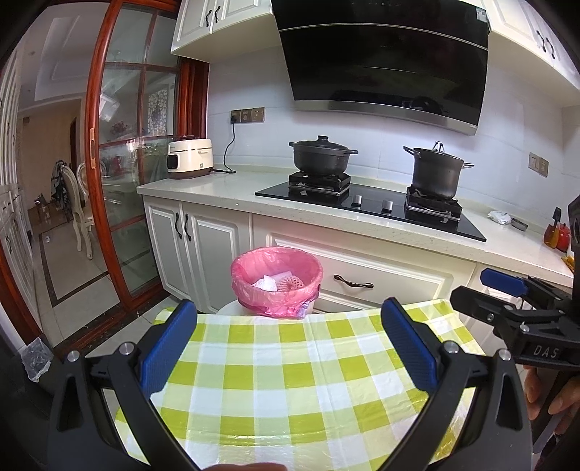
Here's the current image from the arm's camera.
- Ignore everything else; how wide is the trash bin @ (250,267)? In mm, please. Number only.
= 220
- how far away is the black range hood @ (367,67) from the camera in this shot
In mm, please. Number only.
= 691
- Tell me how far into the scene the green-and-white checked cloth @ (315,393) sits, measured from the camera. In mm, please. Number only.
= 329
